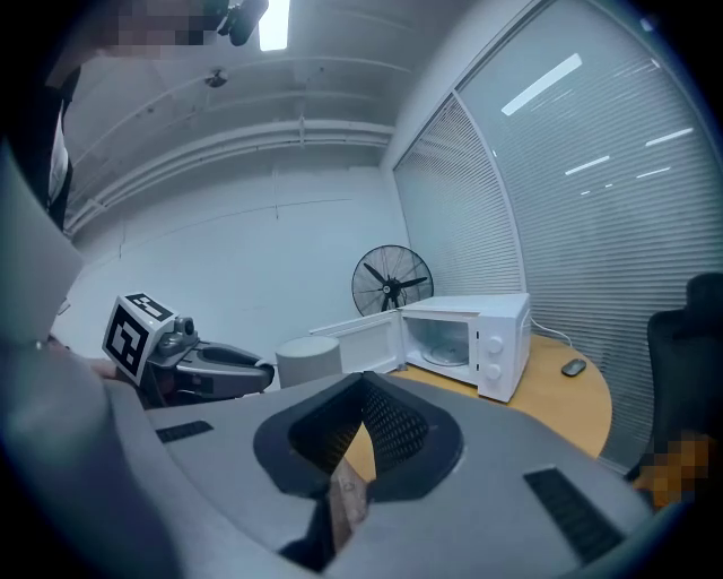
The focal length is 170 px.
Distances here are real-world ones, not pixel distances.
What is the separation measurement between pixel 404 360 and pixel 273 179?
2184mm

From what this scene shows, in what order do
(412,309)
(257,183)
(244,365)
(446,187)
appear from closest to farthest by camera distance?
(244,365)
(412,309)
(446,187)
(257,183)

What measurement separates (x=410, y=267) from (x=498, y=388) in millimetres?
1182

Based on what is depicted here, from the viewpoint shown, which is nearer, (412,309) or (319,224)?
(412,309)

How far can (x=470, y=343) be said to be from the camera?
0.449 meters

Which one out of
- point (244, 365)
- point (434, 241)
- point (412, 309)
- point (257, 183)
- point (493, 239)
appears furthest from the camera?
point (257, 183)

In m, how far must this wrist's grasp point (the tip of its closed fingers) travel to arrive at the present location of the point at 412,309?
0.560

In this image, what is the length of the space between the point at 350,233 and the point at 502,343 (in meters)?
1.717

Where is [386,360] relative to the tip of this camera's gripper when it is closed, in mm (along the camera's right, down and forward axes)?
(108, 239, 564)

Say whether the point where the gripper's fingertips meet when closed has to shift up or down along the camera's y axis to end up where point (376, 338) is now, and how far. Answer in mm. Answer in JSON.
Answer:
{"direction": "down", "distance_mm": 141}

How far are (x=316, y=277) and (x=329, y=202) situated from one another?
861 millimetres

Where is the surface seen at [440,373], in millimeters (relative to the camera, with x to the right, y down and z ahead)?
(293, 319, 576)

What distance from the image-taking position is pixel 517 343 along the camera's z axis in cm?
31.6

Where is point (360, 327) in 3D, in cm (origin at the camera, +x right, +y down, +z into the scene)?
(-0.5, 14.0, 61.9)

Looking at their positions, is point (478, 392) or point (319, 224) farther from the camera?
point (319, 224)

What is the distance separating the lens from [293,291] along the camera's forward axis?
5.394ft

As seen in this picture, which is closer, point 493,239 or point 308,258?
point 493,239

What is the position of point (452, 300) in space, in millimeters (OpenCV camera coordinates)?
(368, 45, 651)

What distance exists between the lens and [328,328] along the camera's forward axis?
57.4 centimetres

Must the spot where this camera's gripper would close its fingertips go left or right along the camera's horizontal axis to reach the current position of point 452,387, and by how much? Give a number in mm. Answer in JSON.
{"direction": "right", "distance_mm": 306}

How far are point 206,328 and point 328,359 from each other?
2009 millimetres

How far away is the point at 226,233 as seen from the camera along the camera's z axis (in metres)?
1.490

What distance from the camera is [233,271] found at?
1500 millimetres

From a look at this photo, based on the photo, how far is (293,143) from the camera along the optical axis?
54.03 inches

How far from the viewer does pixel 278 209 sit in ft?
5.403

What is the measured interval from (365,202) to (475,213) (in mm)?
1270

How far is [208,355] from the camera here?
0.542ft
